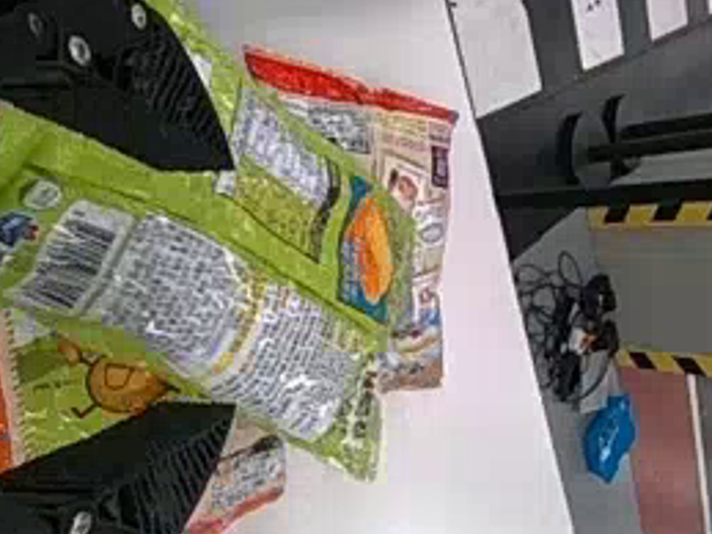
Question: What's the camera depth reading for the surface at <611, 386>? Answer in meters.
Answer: 2.31 m, roughly.

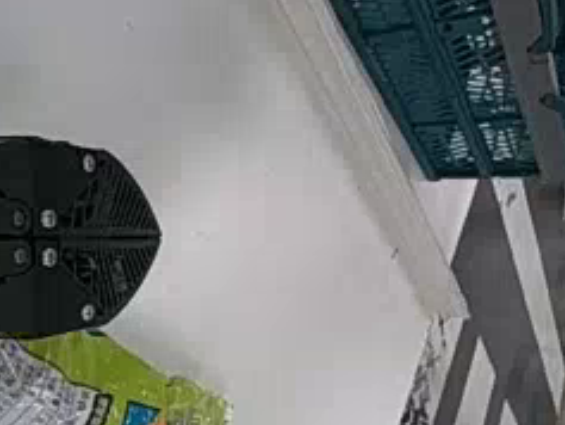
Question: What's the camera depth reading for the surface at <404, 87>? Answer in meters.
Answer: 0.48 m, roughly.

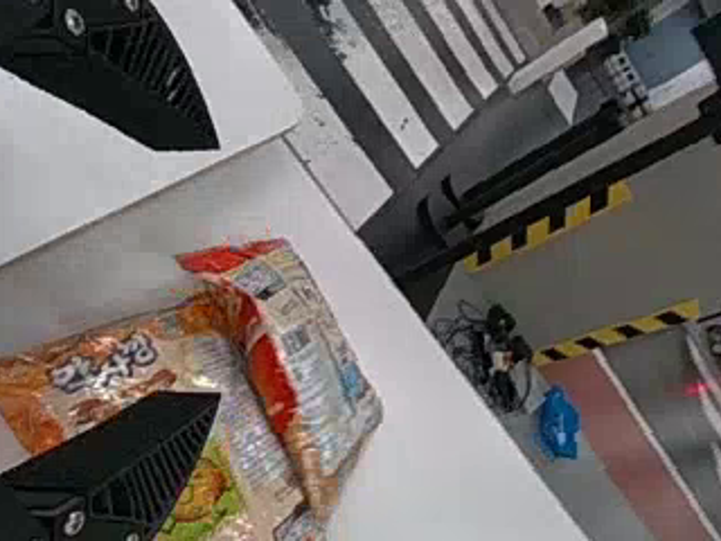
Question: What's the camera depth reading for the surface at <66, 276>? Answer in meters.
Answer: 0.35 m, roughly.

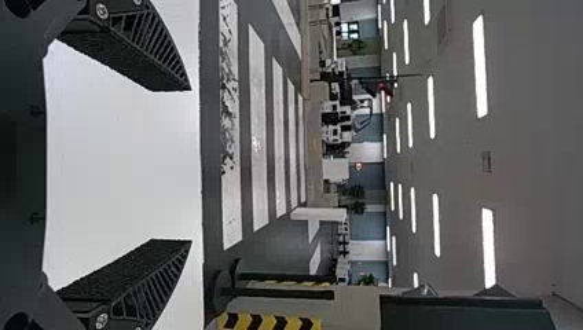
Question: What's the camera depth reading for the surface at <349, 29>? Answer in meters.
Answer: 12.73 m, roughly.

